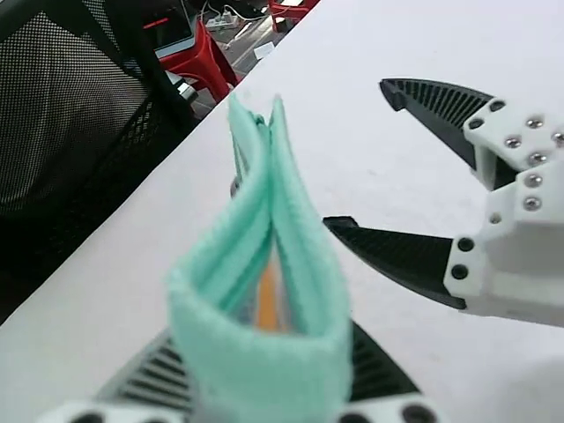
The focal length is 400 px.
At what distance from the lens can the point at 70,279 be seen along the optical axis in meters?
0.439

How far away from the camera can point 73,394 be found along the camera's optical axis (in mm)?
379

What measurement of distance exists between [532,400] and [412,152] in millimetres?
228

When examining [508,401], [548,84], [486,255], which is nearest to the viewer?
[486,255]

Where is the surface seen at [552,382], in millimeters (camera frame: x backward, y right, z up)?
(-283, 200, -125)

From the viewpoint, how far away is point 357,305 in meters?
0.345

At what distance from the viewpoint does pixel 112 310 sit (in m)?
0.408

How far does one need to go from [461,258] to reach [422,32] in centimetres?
41.6

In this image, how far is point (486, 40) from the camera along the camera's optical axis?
449 millimetres

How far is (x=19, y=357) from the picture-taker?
0.413 metres

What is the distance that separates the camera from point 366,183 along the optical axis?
396 millimetres

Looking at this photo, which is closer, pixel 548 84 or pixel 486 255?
pixel 486 255

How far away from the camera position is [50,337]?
413 millimetres

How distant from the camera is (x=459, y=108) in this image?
0.524ft

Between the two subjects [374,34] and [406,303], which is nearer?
[406,303]

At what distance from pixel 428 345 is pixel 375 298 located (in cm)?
5.3

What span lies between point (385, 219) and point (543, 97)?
0.666 ft

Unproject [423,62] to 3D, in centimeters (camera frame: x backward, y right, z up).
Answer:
(-45.4, 17.0, 16.3)

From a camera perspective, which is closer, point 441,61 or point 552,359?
point 552,359

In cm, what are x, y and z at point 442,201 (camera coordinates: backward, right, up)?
(-36.7, 15.5, 0.5)

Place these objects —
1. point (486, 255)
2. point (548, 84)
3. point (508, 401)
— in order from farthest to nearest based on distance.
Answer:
point (548, 84)
point (508, 401)
point (486, 255)

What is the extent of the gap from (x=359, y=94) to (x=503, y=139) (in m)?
0.325

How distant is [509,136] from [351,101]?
0.320 m
